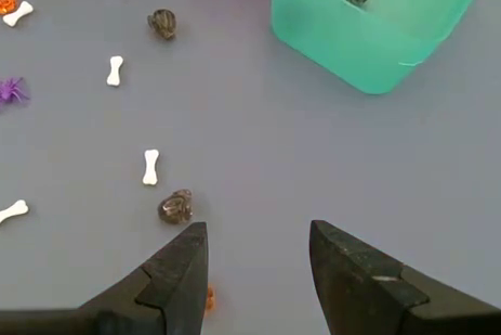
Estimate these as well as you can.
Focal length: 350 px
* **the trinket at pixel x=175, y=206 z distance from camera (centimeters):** 22
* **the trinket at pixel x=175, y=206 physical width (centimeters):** 2
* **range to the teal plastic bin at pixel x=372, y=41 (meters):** 0.22
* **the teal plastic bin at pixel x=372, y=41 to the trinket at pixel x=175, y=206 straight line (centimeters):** 16
